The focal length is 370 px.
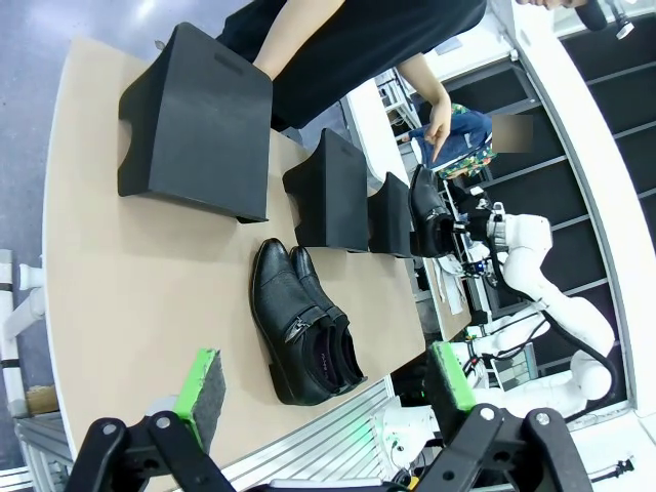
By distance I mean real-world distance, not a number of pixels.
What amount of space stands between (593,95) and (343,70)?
5063 mm

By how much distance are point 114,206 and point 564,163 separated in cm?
521.9

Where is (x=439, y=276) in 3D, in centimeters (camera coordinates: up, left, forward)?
(-16.2, -74.3, 239.1)

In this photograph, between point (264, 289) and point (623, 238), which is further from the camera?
point (623, 238)

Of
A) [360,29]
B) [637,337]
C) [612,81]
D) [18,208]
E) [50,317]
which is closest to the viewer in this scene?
[50,317]

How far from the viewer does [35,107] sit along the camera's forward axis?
1.139 m

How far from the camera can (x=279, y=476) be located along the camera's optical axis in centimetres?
65.6

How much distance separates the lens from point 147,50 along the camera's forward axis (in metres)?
1.794

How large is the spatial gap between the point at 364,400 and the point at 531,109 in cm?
499.2

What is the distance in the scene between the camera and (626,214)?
11.511 ft

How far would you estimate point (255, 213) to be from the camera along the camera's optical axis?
530 mm

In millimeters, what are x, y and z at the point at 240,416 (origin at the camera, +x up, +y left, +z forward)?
(-223, 118, 460)

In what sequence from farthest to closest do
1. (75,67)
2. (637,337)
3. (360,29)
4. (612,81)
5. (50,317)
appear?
(612,81) → (637,337) → (360,29) → (75,67) → (50,317)

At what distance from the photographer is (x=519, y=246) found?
0.900 metres

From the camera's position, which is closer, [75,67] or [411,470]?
[75,67]

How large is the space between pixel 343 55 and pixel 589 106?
4793 millimetres

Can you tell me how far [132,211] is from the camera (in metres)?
0.411

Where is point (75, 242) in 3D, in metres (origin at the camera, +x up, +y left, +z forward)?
(0.010, 0.267, 0.331)

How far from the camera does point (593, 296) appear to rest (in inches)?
153.34

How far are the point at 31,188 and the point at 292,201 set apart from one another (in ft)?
3.698

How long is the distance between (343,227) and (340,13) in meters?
0.468

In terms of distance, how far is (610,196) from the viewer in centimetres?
363.3

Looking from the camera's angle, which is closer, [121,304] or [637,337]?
[121,304]
